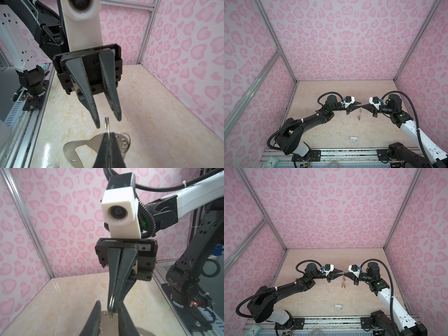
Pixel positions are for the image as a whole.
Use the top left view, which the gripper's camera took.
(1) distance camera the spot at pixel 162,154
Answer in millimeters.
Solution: About 339 millimeters.
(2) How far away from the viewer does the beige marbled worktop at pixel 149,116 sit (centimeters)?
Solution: About 45.5 centimeters.
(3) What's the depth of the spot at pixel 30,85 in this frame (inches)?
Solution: About 15.2 inches.
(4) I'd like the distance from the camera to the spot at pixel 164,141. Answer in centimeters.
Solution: About 37.5 centimeters.
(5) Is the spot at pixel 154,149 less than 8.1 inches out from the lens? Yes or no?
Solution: No.
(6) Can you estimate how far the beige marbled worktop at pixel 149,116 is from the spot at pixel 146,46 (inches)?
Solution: About 23.4 inches.
